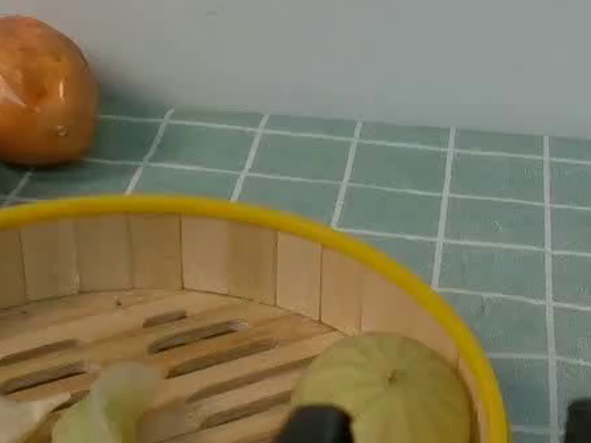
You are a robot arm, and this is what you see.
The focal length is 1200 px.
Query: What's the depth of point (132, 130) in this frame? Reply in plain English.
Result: The camera is 59.4 cm from point (132, 130).
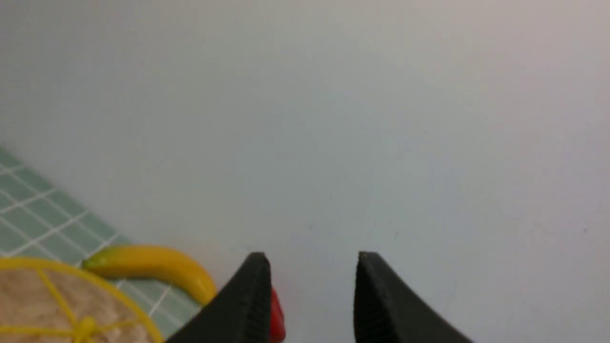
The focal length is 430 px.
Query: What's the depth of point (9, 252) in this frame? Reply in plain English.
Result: The camera is 41.9 cm from point (9, 252).
